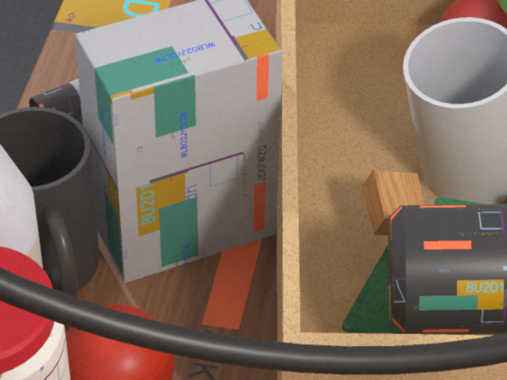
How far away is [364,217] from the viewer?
40.59 inches

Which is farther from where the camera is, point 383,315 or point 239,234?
point 239,234

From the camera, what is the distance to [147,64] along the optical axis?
2.963ft

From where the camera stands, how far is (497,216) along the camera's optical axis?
0.857 meters

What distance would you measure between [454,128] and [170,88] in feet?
0.605

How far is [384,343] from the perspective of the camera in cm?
81.1

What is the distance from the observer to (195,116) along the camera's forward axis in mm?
920

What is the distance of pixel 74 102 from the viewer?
42.49 inches

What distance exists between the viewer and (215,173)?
96.2cm

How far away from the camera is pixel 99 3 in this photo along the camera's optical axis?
1185mm

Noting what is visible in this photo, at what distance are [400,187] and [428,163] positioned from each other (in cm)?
5.9

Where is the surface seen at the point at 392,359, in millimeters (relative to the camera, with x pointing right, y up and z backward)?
(51, -62, -585)

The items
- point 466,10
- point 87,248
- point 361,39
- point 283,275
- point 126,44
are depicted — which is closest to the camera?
point 283,275

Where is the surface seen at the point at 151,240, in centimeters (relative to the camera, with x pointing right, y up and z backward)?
(-6.2, -3.1, -97.9)

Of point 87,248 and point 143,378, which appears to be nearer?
point 143,378

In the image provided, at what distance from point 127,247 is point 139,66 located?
0.419 feet

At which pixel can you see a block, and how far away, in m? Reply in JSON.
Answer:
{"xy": [390, 195], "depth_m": 0.961}

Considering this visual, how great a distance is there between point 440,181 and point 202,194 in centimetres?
16.1
